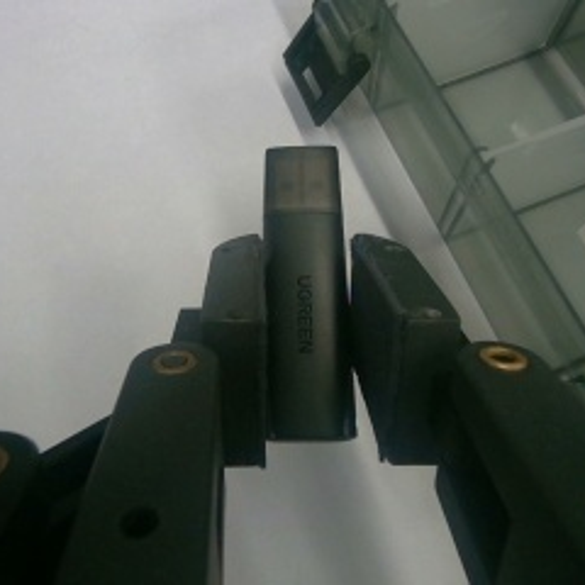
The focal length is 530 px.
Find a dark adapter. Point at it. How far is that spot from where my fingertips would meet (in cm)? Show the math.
Where the fingertips would meet: pixel (311, 323), depth ≈ 11.2 cm
Dark adapter: pixel (308, 357), depth ≈ 9.4 cm
Ahead = object depth − fingertip depth = 9.4 − 11.2 = -1.8 cm
Right of the fingertips ≈ -0.2 cm
Down from the fingertips ≈ 0.5 cm
Straight-line distance = √(ahead² + right² + down²) = √((-1.8)² + (-0.2)² + 0.5²) = 1.9 cm
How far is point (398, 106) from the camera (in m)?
0.14
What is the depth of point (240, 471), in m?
0.14
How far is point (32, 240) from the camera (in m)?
0.16
